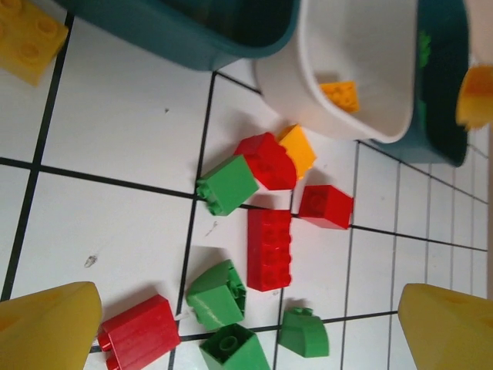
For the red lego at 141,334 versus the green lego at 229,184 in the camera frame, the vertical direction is down.
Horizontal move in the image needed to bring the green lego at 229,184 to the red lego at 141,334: left.
